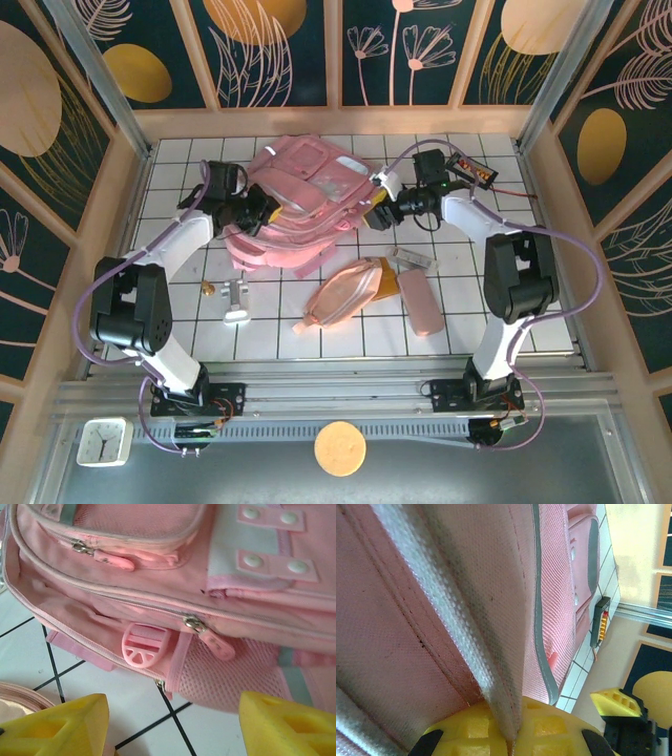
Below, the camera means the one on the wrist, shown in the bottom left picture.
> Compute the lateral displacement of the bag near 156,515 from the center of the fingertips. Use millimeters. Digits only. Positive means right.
-10
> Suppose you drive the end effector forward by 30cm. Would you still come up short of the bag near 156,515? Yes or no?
no
